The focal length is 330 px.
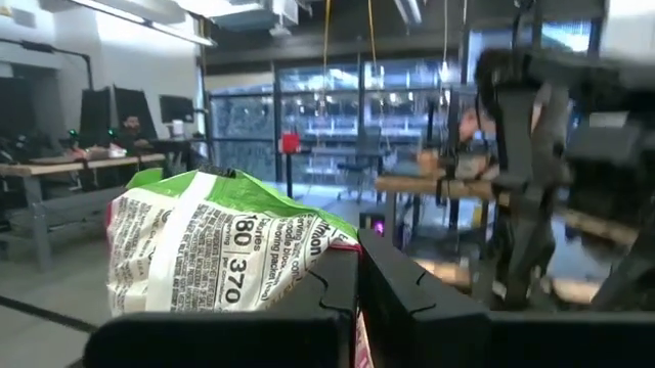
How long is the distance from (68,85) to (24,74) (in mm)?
382

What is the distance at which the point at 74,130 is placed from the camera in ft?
11.383

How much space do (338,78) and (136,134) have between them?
2.735 m

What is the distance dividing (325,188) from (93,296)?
3218 mm

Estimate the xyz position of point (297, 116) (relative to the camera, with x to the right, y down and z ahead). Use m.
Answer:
(-0.492, -1.087, 5.059)

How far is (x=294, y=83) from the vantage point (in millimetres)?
5016

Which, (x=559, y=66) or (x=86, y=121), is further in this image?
(x=86, y=121)

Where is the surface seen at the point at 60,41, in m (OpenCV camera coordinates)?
(-2.946, -1.602, 3.594)

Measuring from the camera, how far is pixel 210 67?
211.92 inches

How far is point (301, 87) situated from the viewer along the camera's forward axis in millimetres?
4993

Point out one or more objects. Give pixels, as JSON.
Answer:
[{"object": "packet", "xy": [221, 255]}]

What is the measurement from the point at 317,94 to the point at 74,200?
3276 mm

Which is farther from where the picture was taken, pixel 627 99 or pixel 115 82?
pixel 115 82

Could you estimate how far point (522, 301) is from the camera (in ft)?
1.746

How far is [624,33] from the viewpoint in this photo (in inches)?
114.64

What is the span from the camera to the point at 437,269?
709 mm

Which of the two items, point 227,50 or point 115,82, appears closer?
point 115,82

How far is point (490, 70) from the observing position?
51.5 cm
